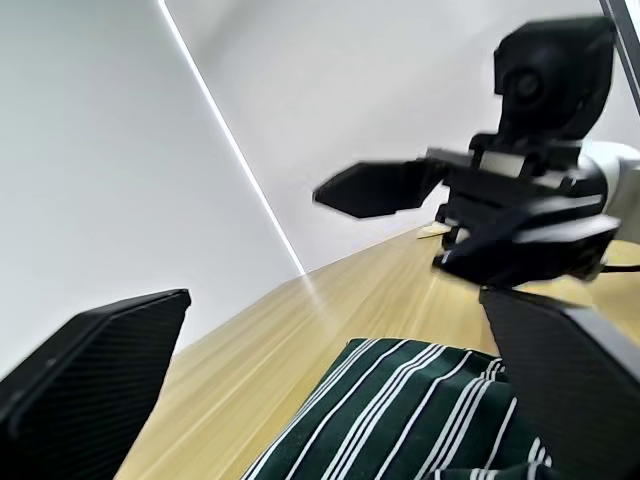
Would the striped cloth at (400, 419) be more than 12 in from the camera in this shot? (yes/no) No
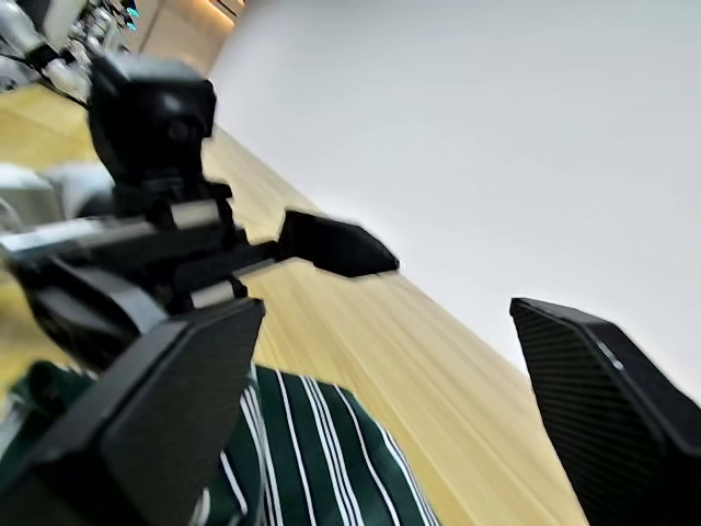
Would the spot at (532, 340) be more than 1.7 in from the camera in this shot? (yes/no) Yes
